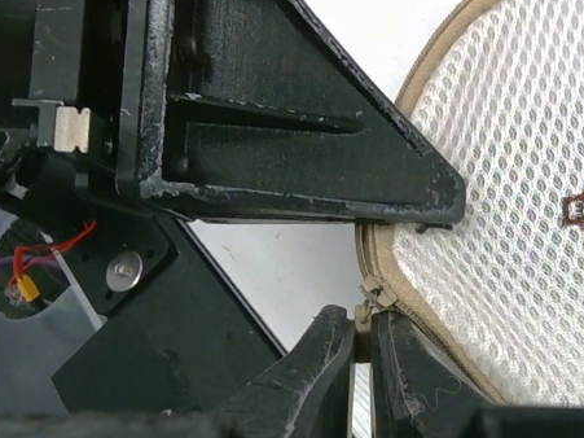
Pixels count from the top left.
Along the viewing direction, how far away is the spot at pixel (x=259, y=184), in millimetres? Tell me briefly. -> Estimated at 147 millimetres.
Identify whichever of the spot at pixel (x=31, y=158) and the spot at pixel (x=242, y=22) lies farther from the camera. Tell me briefly. -> The spot at pixel (x=31, y=158), it's more distant.
What's the z-distance of the spot at pixel (x=207, y=99) from the camera, in millimetres? Tell me briefly. -> Roughly 140 millimetres.
Need the farther of the spot at pixel (x=65, y=290) and the spot at pixel (x=237, y=206) from the camera. Tell me briefly. -> That's the spot at pixel (x=65, y=290).
How far apart, point to point, are the spot at pixel (x=207, y=99) and the spot at pixel (x=65, y=290), in millimetres? Tell me briefly. -> Around 336 millimetres.
Checking: how far is the spot at pixel (x=570, y=276) from my camera right now, in millimetres? Tell me briefly. -> 139 millimetres, roughly.
